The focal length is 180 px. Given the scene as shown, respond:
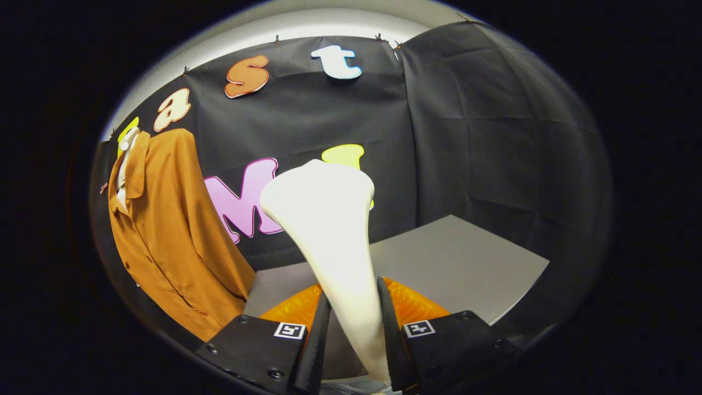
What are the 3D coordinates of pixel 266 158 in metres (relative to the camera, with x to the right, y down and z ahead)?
(-0.334, -0.201, 0.598)

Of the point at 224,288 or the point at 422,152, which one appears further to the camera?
the point at 422,152

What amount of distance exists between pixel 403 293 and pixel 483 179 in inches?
28.64

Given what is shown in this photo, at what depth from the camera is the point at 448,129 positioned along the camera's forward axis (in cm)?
66.1

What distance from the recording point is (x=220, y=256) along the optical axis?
0.24 metres

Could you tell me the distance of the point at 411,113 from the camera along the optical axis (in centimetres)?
74.9

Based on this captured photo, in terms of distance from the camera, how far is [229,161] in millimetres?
544

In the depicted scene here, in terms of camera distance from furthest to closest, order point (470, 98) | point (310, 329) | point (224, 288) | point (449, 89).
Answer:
point (449, 89), point (470, 98), point (224, 288), point (310, 329)

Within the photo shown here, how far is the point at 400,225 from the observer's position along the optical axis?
0.90 metres

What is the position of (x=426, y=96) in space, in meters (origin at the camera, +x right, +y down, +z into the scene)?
(0.348, -0.603, 0.665)

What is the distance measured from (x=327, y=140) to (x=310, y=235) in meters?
0.63

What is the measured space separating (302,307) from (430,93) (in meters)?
0.96

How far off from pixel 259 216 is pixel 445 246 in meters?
0.65

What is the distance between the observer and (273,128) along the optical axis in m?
0.57

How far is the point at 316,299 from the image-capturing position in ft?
0.34

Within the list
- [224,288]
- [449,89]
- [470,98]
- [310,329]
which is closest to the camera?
[310,329]

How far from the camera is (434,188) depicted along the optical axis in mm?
814

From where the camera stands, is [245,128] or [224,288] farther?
[245,128]

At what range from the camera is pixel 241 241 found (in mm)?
636

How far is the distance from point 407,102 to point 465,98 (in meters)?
0.30

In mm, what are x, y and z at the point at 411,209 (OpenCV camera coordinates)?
(289, 29, 897)

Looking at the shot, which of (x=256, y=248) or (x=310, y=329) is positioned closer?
(x=310, y=329)

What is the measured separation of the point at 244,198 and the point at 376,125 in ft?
2.13
